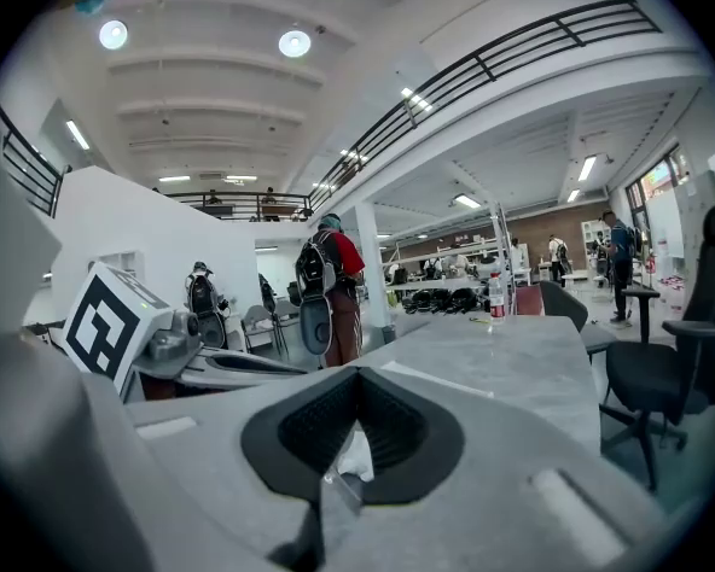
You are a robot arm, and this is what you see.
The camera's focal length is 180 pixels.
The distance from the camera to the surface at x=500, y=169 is 251.4 cm.
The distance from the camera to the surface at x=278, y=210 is 475.8 cm.
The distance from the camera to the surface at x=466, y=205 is 369.0 cm.
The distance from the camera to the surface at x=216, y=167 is 415.5 cm.
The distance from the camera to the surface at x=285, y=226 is 455.3 cm.
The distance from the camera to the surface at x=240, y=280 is 280.3 cm.
